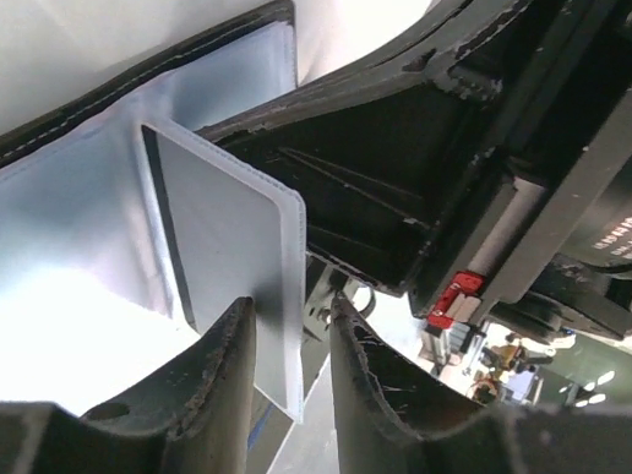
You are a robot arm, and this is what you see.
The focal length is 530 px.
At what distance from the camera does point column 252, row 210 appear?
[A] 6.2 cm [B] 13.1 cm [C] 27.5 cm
[B]
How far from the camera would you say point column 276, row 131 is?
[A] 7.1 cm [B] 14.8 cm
[B]
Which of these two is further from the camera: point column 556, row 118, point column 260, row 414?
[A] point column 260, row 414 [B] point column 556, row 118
[A]
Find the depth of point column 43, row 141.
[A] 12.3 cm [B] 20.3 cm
[A]
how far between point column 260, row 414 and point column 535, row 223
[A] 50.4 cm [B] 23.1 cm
[B]
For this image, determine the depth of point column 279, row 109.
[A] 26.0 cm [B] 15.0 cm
[B]
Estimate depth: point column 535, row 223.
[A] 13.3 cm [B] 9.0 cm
[A]
